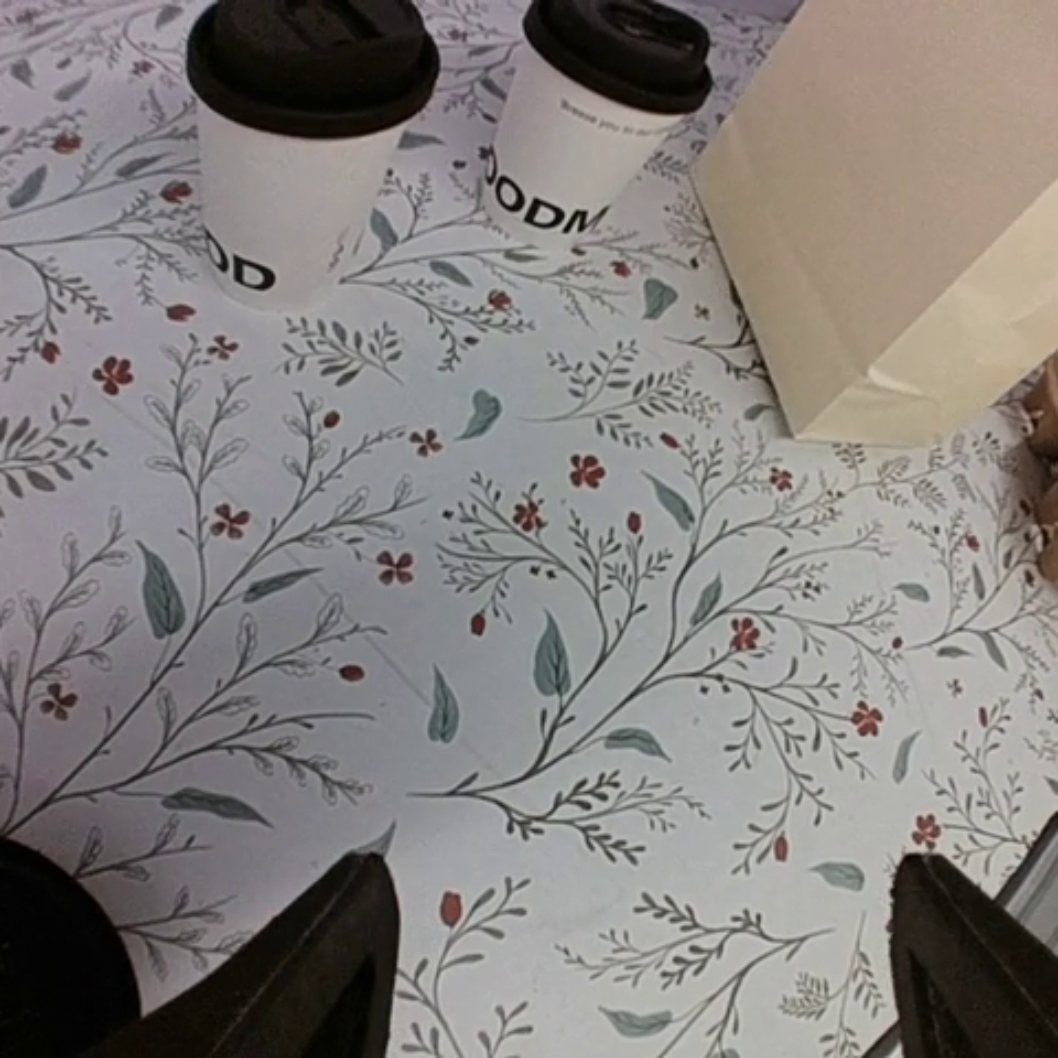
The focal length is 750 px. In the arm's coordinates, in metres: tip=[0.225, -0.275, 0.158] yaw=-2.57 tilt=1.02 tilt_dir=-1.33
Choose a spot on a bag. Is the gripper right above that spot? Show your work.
Bag: pixel (940, 177)
Where the gripper would land: (424, 886)
Gap right in the picture ≈ 0.141 m
Gap up in the picture ≈ 0.254 m
Picture right, in the arm's axes = (cos(yaw), sin(yaw)) = (cos(-2.57), sin(-2.57)) = (-0.841, -0.541)
Picture up, in the arm's axes = (-sin(yaw), cos(yaw)) = (0.541, -0.841)
Move = gap right · picture right + gap up · picture up = 0.141 · (-0.841, -0.541) + 0.254 · (0.541, -0.841) = (0.019, -0.290) m
Target = tip + move = (0.225, -0.275) + (0.019, -0.290) = (0.244, -0.565) m
Distance to move = √(0.019² + (-0.290)²) = 0.291 m
Lined up (within 0.02 m)? 0.291 ≥ 0.02, so no
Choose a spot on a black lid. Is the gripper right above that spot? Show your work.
Black lid: pixel (292, 67)
Where the gripper would land: (424, 886)
Gap right in the picture ≈ -0.097 m
Gap up in the picture ≈ 0.205 m
Picture right, in the arm's axes = (cos(yaw), sin(yaw)) = (cos(-2.57), sin(-2.57)) = (-0.841, -0.541)
Picture up, in the arm's axes = (-sin(yaw), cos(yaw)) = (0.541, -0.841)
Move = gap right · picture right + gap up · picture up = -0.097 · (-0.841, -0.541) + 0.205 · (0.541, -0.841) = (0.192, -0.120) m
Target = tip + move = (0.225, -0.275) + (0.192, -0.120) = (0.417, -0.395) m
Distance to move = √(0.192² + (-0.120)²) = 0.226 m
Lined up (within 0.02 m)? 0.226 ≥ 0.02, so no
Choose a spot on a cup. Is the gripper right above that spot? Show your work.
Cup: pixel (611, 71)
Where the gripper would land: (424, 886)
Gap right in the picture ≈ 0.009 m
Gap up in the picture ≈ 0.286 m
Picture right, in the arm's axes = (cos(yaw), sin(yaw)) = (cos(-2.57), sin(-2.57)) = (-0.841, -0.541)
Picture up, in the arm's axes = (-sin(yaw), cos(yaw)) = (0.541, -0.841)
Move = gap right · picture right + gap up · picture up = 0.009 · (-0.841, -0.541) + 0.286 · (0.541, -0.841) = (0.147, -0.245) m
Target = tip + move = (0.225, -0.275) + (0.147, -0.245) = (0.372, -0.520) m
Distance to move = √(0.147² + (-0.245)²) = 0.286 m
Lined up (within 0.02 m)? 0.286 ≥ 0.02, so no
